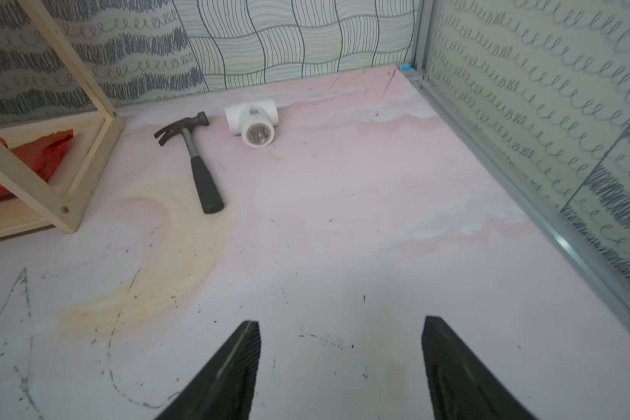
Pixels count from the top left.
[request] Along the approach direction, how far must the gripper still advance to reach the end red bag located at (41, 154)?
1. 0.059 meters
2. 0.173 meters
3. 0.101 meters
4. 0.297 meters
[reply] 2
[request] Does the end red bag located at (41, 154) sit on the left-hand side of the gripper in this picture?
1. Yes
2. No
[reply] 1
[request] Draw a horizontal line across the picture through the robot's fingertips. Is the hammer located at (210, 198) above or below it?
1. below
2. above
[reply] 2
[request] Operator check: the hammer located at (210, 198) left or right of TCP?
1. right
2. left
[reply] 2
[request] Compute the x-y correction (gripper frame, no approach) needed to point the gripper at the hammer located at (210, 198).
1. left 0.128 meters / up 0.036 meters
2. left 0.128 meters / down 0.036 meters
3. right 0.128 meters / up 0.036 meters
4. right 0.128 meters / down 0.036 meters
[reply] 2
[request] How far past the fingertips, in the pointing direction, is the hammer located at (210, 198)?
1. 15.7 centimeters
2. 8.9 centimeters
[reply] 1
